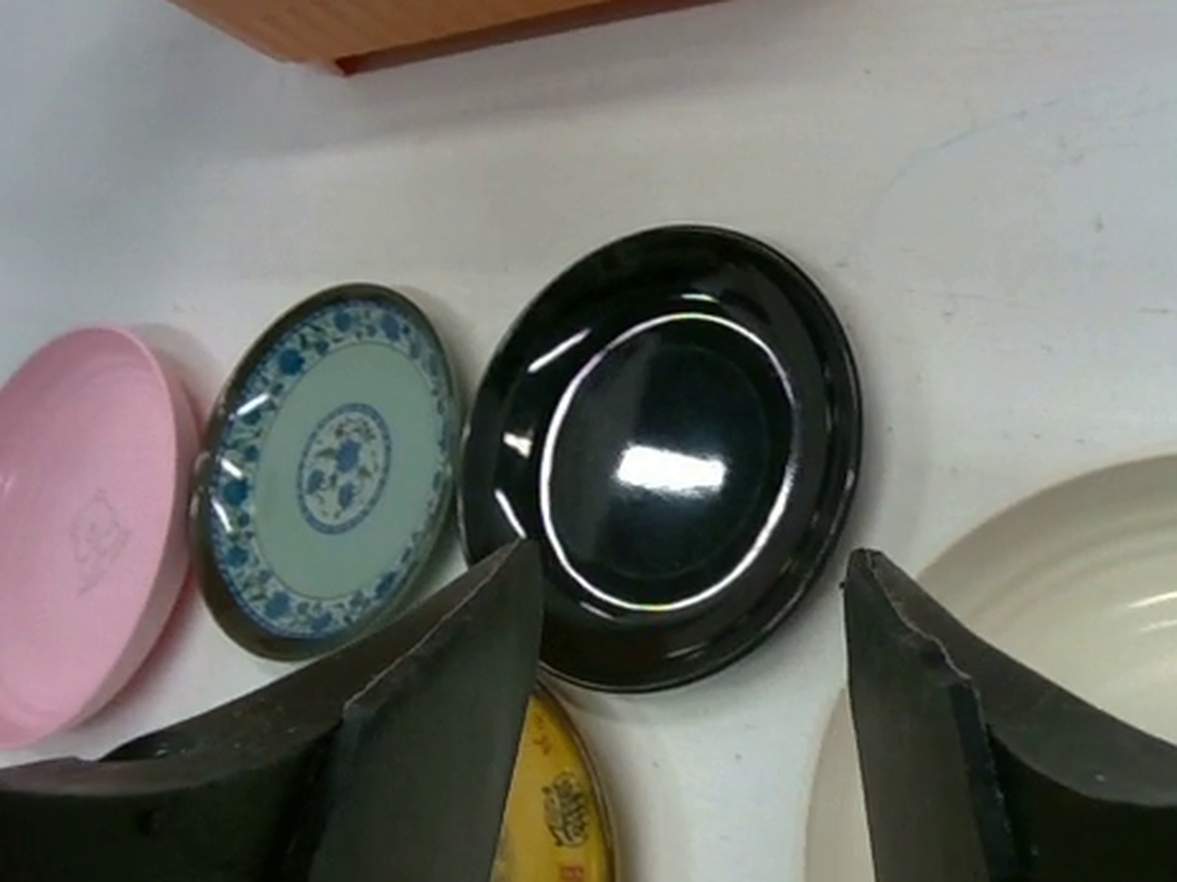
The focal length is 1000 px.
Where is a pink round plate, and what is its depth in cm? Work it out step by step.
Location: (62, 552)
Edge pixels: (1, 746), (129, 333)
Size in the image = √((129 − 1)² + (746 − 333)²) = 432 px
Physical size ≈ 19.8 cm
Distance = focal length × physical size ÷ size in the image = 1000 × 19.8 ÷ 432 = 45.8 cm
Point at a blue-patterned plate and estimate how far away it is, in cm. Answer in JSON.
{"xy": [329, 456], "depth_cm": 40.5}
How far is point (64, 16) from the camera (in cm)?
64.1
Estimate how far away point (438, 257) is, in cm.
40.6
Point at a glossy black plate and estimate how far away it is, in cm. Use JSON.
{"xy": [667, 420], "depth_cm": 32.7}
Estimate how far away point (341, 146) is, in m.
0.457
